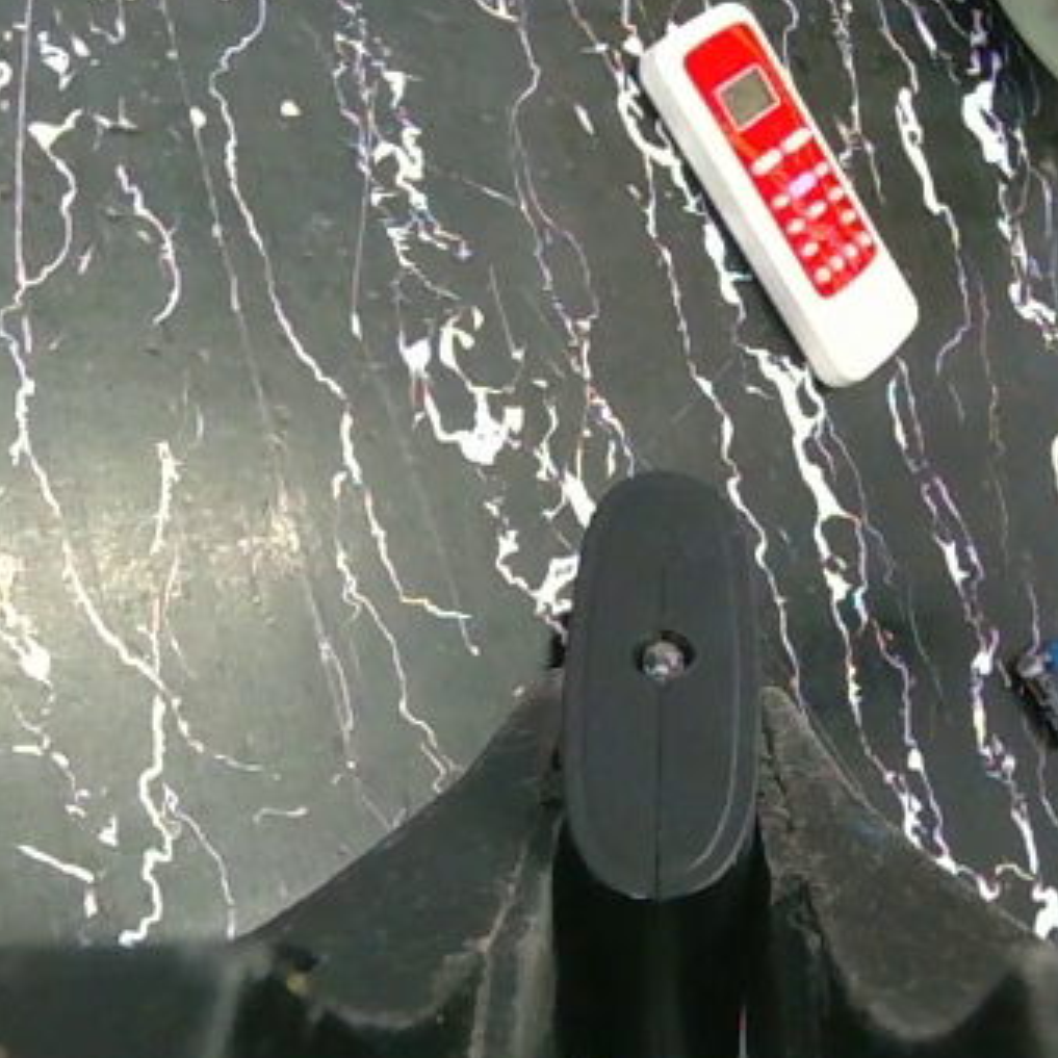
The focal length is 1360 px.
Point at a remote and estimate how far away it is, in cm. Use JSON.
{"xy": [716, 79], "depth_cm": 45.1}
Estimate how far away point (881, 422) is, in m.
0.500
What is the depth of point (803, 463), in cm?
47.0
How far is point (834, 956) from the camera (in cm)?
7.6
